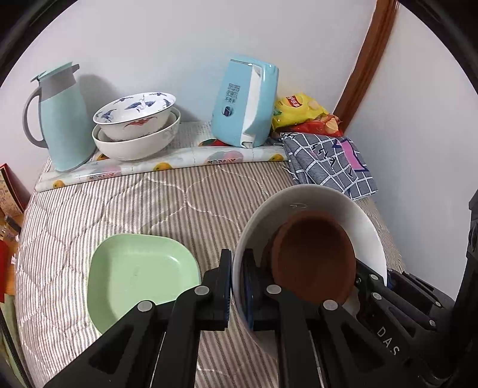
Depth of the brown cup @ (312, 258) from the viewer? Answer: Approx. 119 millimeters.
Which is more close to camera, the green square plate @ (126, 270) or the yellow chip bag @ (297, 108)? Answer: The green square plate.
